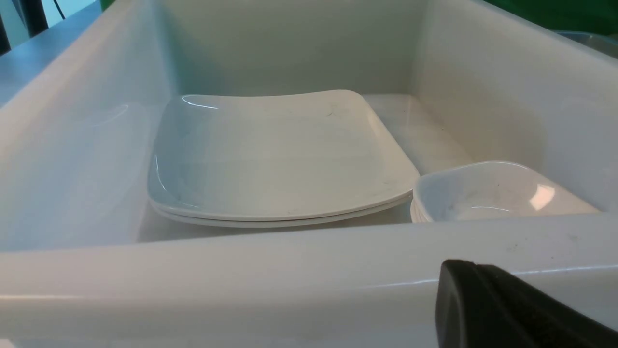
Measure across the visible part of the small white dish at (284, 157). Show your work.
Physical size: about 25.1 cm
Edge pixels: (151, 161), (403, 152)
Size in pixels = sqrt((403 - 151)^2 + (161 - 152)^2) = 252 px
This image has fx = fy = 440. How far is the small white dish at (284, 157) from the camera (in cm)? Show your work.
Distance = focal length * physical size / size in pixels = 440 * 25.1 / 252 = 43.8 cm
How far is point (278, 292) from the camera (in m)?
0.126
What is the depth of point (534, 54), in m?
0.384
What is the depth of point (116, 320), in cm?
12.6
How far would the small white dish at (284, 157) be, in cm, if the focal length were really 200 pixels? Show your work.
Distance = focal length * physical size / size in pixels = 200 * 25.1 / 252 = 19.9 cm
